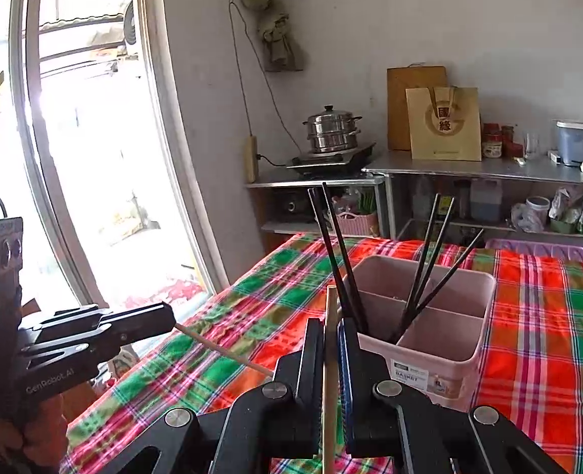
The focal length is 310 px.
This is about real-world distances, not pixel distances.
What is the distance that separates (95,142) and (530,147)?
353.9 cm

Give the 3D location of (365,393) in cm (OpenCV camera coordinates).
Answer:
(1.9, 4.2, 7.5)

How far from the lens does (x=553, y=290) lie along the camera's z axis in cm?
36.9

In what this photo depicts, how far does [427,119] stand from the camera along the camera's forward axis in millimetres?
1151

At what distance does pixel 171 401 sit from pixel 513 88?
1.664 metres

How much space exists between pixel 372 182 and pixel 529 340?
0.959 meters

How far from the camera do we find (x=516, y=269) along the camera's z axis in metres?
0.444

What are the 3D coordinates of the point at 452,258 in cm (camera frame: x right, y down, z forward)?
(29.9, 3.8, 52.7)

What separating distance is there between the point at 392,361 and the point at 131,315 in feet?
0.726

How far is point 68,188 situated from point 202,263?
6.939 feet

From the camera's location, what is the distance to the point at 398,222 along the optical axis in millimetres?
1323

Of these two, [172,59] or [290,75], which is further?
[290,75]

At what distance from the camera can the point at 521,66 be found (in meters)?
0.984

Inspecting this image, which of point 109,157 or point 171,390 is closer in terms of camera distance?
point 171,390

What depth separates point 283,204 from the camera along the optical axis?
1699mm

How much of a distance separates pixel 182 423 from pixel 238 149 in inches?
61.63

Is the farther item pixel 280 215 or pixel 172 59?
pixel 280 215

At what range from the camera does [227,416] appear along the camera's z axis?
0.224ft

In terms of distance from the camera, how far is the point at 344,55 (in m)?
1.486

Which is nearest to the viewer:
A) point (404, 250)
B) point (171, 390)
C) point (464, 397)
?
point (464, 397)

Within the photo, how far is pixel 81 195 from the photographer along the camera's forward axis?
269.9cm

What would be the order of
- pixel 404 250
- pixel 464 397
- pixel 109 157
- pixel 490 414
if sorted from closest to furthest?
1. pixel 490 414
2. pixel 464 397
3. pixel 404 250
4. pixel 109 157

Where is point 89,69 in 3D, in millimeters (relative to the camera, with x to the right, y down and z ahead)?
(-2112, -1704, 2342)
